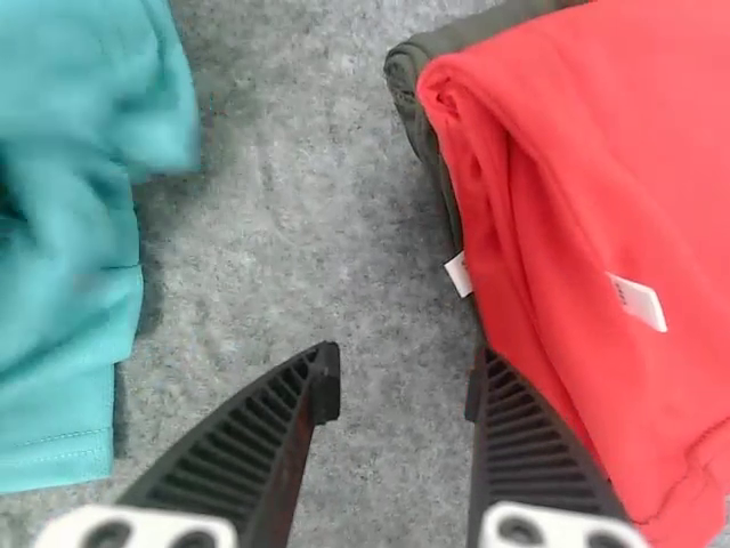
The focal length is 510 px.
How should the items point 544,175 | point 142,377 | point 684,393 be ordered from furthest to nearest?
point 142,377
point 684,393
point 544,175

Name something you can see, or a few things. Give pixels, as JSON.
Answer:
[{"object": "dark shirt", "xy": [408, 93]}]

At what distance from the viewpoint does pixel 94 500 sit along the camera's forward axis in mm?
190

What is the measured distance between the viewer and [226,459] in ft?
0.295

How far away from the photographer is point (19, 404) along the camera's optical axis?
0.615 ft

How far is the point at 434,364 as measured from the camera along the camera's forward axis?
201 mm

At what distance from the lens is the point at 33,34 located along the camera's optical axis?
148 millimetres

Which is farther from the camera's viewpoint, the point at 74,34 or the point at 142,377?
the point at 142,377

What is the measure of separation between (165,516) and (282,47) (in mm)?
173

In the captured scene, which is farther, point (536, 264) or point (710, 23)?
point (710, 23)

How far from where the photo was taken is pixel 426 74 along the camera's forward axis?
0.478 ft

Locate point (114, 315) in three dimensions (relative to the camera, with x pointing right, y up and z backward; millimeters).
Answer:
(-92, -14, -182)

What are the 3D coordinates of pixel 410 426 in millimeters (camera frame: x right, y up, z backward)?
(13, -59, -200)

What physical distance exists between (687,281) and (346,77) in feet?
0.452

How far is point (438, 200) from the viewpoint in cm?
20.2

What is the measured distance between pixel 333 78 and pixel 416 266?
0.260 feet

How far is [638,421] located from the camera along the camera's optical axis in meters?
0.151

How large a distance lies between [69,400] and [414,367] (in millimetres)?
128
